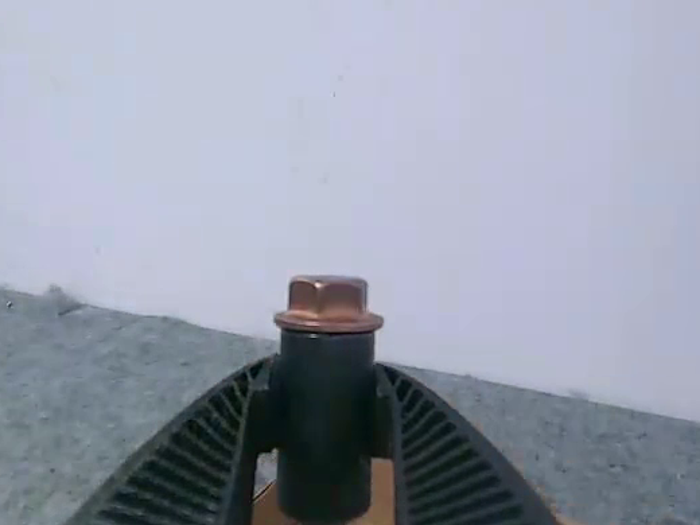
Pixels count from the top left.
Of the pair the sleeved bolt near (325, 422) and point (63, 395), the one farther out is point (63, 395).
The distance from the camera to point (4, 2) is 45.7 cm.
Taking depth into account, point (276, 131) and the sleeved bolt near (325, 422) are 33.9 cm apart.
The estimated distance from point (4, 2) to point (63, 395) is 29.9 cm.
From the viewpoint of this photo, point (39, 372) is 44.7 cm away.
